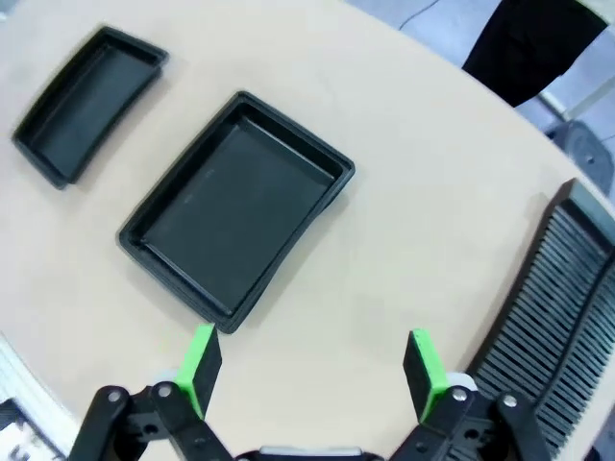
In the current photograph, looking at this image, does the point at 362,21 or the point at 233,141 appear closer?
the point at 233,141

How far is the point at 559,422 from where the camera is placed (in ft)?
0.893

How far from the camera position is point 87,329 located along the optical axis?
0.970 ft

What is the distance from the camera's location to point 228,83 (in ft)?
1.128

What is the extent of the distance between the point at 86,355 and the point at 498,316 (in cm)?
42.6

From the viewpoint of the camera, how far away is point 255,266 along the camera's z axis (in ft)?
1.022

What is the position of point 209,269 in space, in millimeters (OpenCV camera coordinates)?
(-90, 27, 310)

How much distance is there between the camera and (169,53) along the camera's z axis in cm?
34.9

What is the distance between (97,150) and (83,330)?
0.194m

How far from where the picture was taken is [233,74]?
0.346 m

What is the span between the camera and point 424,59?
362 millimetres

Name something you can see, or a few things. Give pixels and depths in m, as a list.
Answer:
- rack [556, 298]: 0.296 m

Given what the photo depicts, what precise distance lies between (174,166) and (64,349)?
229 mm

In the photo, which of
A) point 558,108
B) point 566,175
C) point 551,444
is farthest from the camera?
point 558,108

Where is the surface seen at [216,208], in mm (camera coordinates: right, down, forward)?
(-86, -30, 319)

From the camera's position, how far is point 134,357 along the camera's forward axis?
0.294m

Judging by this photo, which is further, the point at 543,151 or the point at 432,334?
the point at 543,151

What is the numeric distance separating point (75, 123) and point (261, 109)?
23.6 centimetres
